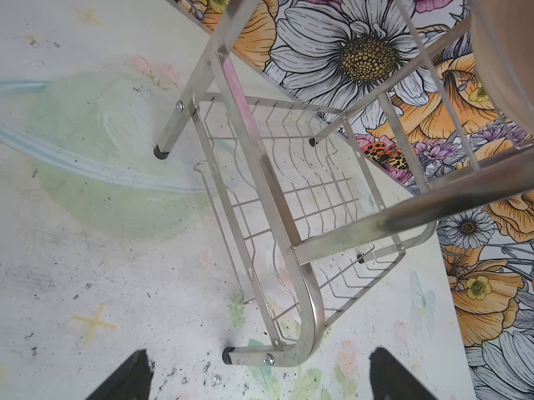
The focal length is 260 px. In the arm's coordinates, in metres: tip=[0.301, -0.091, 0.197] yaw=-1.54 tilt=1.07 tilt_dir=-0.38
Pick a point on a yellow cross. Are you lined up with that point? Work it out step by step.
Yellow cross: at (90, 320)
Going straight down, the gripper lands at: (132, 363)
Error right in the image ≈ -0.039 m
Error up in the image ≈ 0.030 m
Image right, in the arm's axes = (cos(yaw), sin(yaw)) = (cos(-1.54), sin(-1.54)) = (0.031, -1.000)
Image up, in the arm's axes = (-sin(yaw), cos(yaw)) = (1.000, 0.031)
Move = error right × image right + error up × image up = -0.039 × (0.031, -1.000) + 0.030 × (1.000, 0.031) = (0.029, 0.040) m
Goal = tip + move = (0.301, -0.091) + (0.029, 0.040) = (0.330, -0.051) m
Length of the move = √(0.029² + 0.040²) = 0.049 m
Lined up (within 0.02 m)? 0.049 ≥ 0.02, so no
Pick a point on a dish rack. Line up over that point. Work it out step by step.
Dish rack: at (280, 161)
Going straight down, the gripper lands at: (132, 363)
Error right in the image ≈ 0.175 m
Error up in the image ≈ 0.277 m
Image right, in the arm's axes = (cos(yaw), sin(yaw)) = (cos(-1.54), sin(-1.54)) = (0.031, -1.000)
Image up, in the arm's axes = (-sin(yaw), cos(yaw)) = (1.000, 0.031)
Move = error right × image right + error up × image up = 0.175 × (0.031, -1.000) + 0.277 × (1.000, 0.031) = (0.282, -0.166) m
Goal = tip + move = (0.301, -0.091) + (0.282, -0.166) = (0.583, -0.257) m
Length of the move = √(0.282² + (-0.166)²) = 0.327 m
Lined up before moving (within 0.02 m)? 0.327 ≥ 0.02, so no
